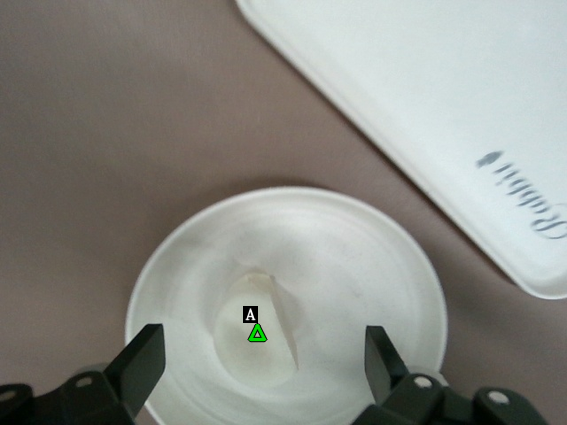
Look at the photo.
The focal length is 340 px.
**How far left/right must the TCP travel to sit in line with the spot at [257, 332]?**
left: 0.7 centimetres

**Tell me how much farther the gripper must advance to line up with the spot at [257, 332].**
3.9 centimetres

